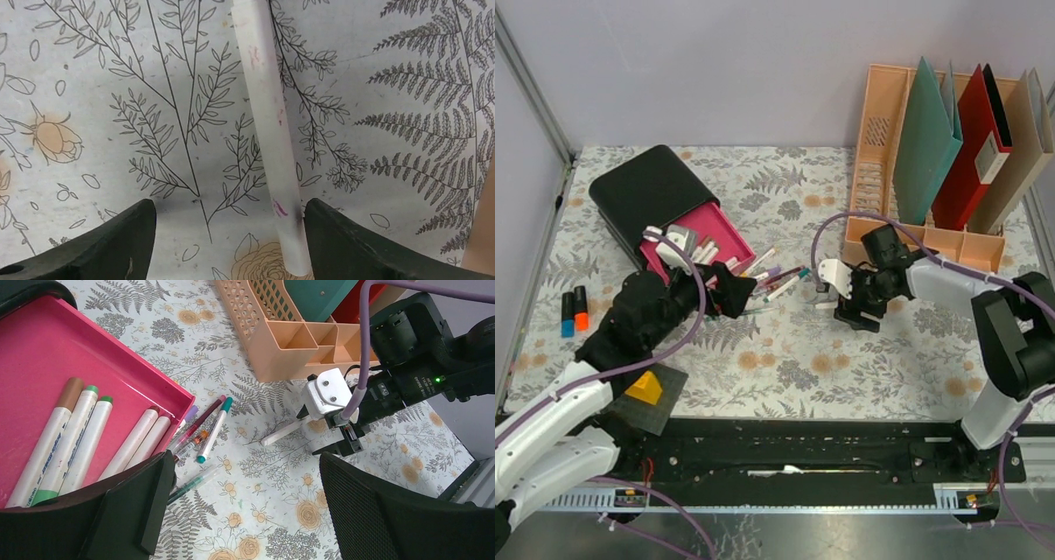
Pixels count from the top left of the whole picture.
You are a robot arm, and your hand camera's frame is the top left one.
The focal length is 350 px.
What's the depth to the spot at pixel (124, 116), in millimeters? Roughly 138 mm from the viewpoint.
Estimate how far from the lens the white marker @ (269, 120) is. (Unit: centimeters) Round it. 14 cm, roughly.
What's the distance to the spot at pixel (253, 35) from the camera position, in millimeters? I'd say 127 mm.
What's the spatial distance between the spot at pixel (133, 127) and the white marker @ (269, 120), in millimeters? I'd say 55 mm.
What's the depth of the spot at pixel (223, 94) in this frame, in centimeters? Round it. The depth is 14 cm.
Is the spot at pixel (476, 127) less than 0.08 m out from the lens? no
